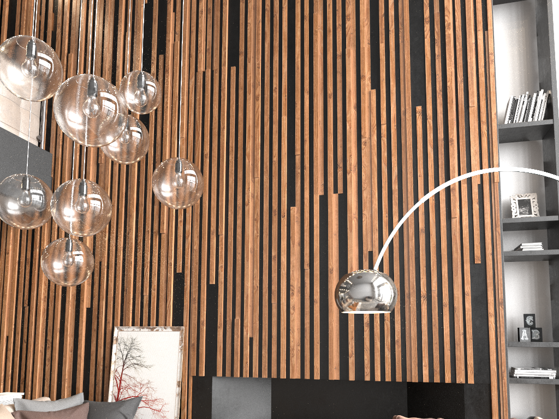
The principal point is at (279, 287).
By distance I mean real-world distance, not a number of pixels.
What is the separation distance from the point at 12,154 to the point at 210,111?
189 centimetres

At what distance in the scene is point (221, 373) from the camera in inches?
169

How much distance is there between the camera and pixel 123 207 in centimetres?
470

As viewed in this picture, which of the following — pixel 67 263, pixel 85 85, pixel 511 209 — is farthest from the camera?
pixel 511 209

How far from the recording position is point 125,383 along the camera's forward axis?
4.44 metres

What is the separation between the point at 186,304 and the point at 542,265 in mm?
3191

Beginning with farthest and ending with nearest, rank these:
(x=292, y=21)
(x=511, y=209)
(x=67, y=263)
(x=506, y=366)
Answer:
(x=292, y=21) > (x=511, y=209) > (x=506, y=366) > (x=67, y=263)

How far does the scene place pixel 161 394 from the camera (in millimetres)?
4330

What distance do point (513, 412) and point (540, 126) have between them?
2.44 m

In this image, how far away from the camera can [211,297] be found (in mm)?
4400

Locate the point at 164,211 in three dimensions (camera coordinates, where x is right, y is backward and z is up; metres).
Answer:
(-1.10, -4.56, 0.72)

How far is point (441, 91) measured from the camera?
405cm

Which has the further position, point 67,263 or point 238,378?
point 238,378

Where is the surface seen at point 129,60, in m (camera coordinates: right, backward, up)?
(-1.53, -4.87, 2.32)

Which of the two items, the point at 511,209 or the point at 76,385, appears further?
the point at 76,385

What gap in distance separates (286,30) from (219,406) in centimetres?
354

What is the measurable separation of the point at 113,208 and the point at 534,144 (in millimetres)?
3993

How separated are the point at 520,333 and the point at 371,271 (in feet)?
7.44

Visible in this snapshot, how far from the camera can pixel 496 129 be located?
153 inches

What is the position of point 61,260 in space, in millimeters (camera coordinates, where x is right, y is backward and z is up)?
(-1012, -2218, 124)

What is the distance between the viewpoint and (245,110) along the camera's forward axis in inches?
177

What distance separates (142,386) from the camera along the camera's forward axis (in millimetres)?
4392

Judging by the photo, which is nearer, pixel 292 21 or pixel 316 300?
pixel 316 300
